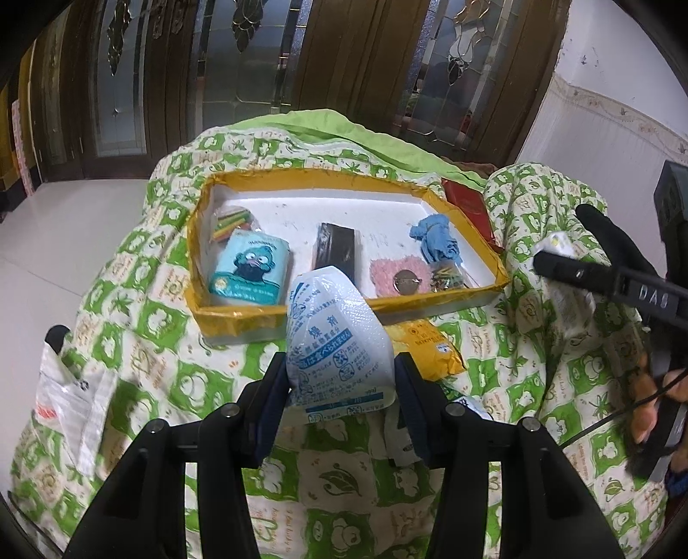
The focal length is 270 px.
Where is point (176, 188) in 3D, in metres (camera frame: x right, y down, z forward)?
(-0.231, -0.141, 0.296)

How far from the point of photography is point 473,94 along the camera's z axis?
75.8 cm

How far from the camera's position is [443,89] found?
0.769 meters

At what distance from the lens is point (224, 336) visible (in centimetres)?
15.7

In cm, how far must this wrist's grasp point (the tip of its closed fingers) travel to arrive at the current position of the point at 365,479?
8.8

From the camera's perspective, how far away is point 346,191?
0.319m

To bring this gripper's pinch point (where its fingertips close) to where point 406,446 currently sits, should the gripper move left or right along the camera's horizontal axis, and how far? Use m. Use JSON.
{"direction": "right", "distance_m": 0.043}

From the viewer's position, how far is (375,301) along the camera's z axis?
0.569 ft

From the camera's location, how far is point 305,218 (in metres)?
0.283

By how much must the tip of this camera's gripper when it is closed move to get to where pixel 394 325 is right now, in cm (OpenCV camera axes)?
(4.0, -0.7, 6.7)

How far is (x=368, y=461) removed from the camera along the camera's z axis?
0.478 ft

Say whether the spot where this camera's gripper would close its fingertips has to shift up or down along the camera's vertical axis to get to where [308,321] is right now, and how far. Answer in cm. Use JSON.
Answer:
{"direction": "up", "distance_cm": 2.2}

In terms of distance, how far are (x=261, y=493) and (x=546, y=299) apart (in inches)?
13.25

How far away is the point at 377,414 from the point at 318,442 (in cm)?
4.6

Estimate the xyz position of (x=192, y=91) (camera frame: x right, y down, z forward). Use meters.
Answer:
(-0.668, -0.887, 0.787)

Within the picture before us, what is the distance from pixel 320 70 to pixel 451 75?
513mm

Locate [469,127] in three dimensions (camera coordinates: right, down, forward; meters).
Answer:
(0.538, -0.688, 0.869)

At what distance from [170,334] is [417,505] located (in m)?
0.213

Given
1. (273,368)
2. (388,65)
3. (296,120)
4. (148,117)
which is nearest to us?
(273,368)

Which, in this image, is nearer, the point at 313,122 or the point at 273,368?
the point at 273,368

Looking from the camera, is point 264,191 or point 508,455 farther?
point 264,191

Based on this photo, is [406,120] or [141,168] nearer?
[406,120]

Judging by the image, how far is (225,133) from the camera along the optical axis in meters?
0.337

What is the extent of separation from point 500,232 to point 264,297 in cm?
35.1

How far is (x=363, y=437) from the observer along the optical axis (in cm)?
15.7

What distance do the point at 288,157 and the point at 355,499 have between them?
39.7 centimetres

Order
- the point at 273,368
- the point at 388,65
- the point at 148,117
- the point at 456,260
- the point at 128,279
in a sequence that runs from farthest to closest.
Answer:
the point at 148,117 > the point at 388,65 > the point at 456,260 > the point at 128,279 > the point at 273,368
